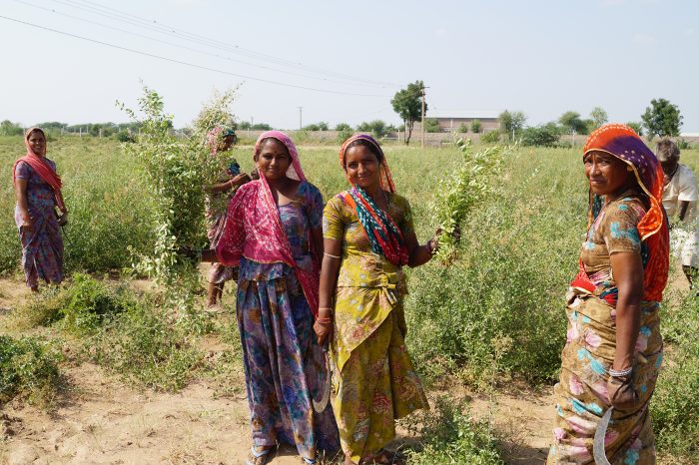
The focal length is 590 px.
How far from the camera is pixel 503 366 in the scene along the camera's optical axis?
4266 mm

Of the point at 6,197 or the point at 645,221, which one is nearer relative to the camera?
the point at 645,221

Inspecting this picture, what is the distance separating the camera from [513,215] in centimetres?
534

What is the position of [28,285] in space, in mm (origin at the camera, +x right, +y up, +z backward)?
(-3343, -556, -6156)

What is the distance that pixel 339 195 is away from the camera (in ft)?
9.75

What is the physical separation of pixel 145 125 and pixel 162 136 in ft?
0.33

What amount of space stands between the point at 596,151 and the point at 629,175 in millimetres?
157

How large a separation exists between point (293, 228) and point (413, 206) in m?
6.54

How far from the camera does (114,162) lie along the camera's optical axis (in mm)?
15445

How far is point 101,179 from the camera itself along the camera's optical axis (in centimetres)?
1042

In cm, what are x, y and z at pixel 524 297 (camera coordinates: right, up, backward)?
(128, -48, -430)

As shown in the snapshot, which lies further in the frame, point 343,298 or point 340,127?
point 340,127

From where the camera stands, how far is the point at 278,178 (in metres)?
3.19

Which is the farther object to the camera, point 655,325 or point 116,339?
point 116,339

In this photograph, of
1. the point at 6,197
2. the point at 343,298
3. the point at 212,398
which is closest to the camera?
the point at 343,298

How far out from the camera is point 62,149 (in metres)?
28.3

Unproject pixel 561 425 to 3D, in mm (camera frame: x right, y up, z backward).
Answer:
(887, -808, -2471)

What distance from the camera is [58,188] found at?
611 cm

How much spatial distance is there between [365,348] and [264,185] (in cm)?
102

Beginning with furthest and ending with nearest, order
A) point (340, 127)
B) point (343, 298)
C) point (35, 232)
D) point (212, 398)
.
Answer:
point (340, 127) → point (35, 232) → point (212, 398) → point (343, 298)

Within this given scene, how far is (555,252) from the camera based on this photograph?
4973 millimetres

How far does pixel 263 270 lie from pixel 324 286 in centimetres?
37

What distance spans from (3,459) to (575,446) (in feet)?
10.2
